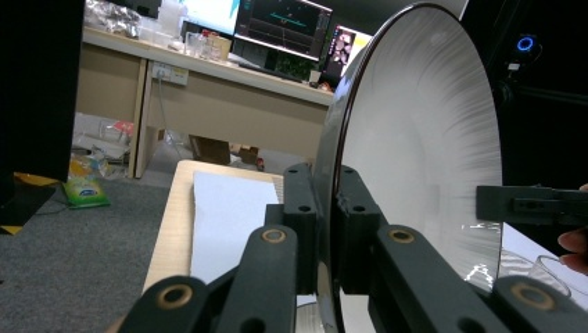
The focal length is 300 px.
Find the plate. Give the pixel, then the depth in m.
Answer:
[423,151], 0.203 m

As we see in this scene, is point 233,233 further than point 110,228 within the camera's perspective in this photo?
No

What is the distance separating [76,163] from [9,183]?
375 millimetres

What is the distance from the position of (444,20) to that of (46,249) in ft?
4.616

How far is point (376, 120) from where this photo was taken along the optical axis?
0.172 metres

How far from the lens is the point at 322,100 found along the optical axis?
1.793 metres

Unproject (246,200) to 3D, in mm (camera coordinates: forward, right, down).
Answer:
(473, -74, 52)

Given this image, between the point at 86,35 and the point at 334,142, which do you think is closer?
the point at 334,142

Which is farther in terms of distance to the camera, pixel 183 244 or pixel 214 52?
pixel 214 52

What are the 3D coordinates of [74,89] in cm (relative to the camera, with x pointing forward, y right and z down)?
(115.2, -84.7, -30.1)

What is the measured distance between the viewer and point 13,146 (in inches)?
44.45

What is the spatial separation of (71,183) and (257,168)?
1.255 meters

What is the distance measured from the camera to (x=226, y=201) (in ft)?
1.484

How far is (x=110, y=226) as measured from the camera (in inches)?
51.16

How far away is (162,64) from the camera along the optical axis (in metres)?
1.522

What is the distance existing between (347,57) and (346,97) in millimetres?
2162

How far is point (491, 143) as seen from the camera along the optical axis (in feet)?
0.705

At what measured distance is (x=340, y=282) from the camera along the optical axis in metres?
0.080
